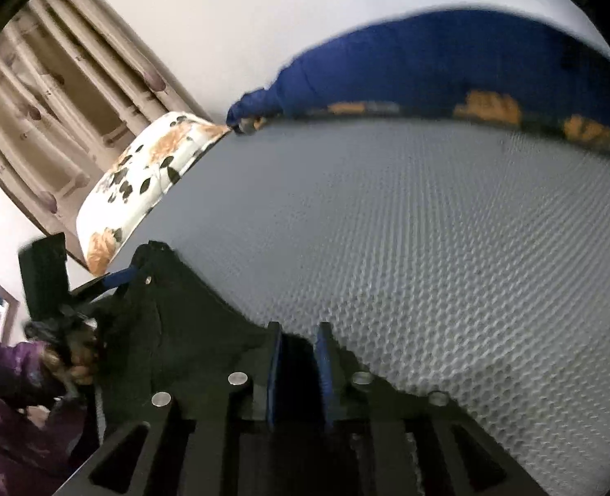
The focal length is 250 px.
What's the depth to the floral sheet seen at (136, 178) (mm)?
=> 654 mm
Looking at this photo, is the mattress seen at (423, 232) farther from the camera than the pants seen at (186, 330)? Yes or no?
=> no
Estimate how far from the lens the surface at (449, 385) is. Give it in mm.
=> 85 mm
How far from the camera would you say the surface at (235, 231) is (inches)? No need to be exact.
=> 10 in
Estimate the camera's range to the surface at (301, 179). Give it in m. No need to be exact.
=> 0.26 m
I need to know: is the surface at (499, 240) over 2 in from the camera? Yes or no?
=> yes
